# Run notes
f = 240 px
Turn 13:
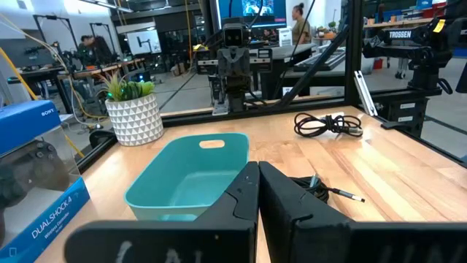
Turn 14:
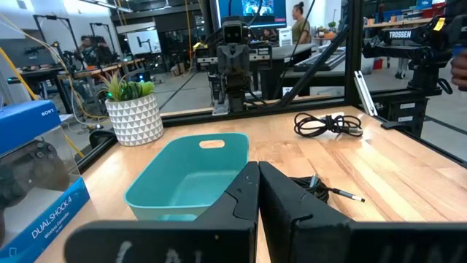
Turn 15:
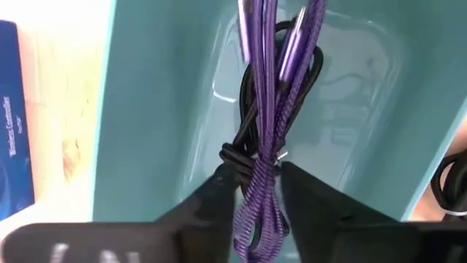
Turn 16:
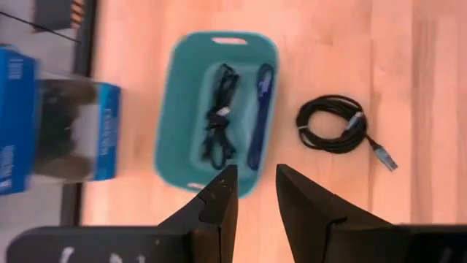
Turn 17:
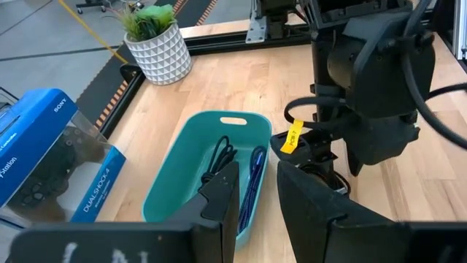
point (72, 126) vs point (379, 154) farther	Point (72, 126).
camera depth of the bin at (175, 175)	37.8 cm.
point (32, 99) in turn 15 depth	21.3 cm.
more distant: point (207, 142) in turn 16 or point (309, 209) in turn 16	Point (207, 142) in turn 16.
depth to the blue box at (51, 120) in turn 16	33.0 cm.
